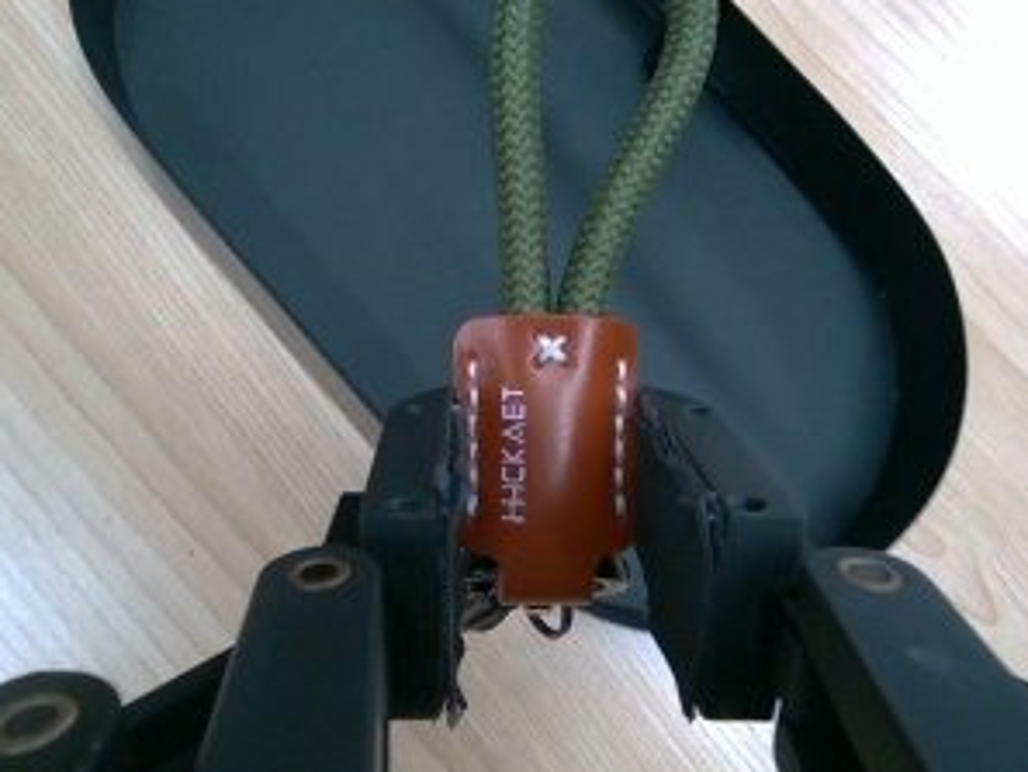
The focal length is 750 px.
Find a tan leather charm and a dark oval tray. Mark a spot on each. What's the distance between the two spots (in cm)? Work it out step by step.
Tan leather charm: at (541, 365), depth ≈ 8.5 cm
Dark oval tray: at (302, 98), depth ≈ 23.6 cm
Difference in the image plane ≈ 11.2 cm
Depth difference = 23.6 - 8.5 = 15.1 cm
Total distance = √(difference in the image plane² + depth difference²) = √(11.2² + 15.1²) = 18.8 cm
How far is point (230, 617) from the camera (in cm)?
21.5
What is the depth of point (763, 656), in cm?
7.6
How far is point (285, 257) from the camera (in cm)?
22.9
